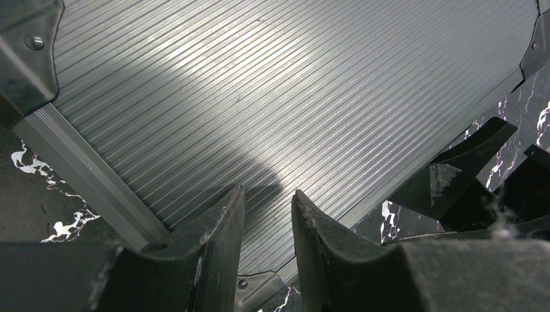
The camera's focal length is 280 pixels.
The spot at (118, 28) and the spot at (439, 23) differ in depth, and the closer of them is the spot at (118, 28).
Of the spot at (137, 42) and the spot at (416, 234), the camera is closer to the spot at (137, 42).
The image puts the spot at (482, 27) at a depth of 186 mm.
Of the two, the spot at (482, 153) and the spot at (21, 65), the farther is the spot at (482, 153).
